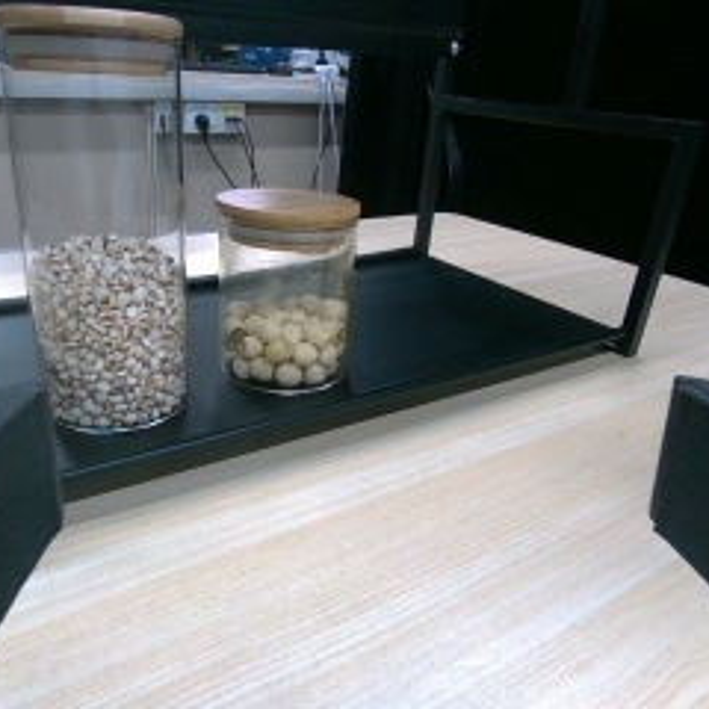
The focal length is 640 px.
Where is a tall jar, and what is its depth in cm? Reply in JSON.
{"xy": [90, 57], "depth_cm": 22.8}
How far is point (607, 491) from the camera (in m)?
0.283
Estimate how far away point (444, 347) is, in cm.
40.5
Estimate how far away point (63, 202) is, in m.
0.248
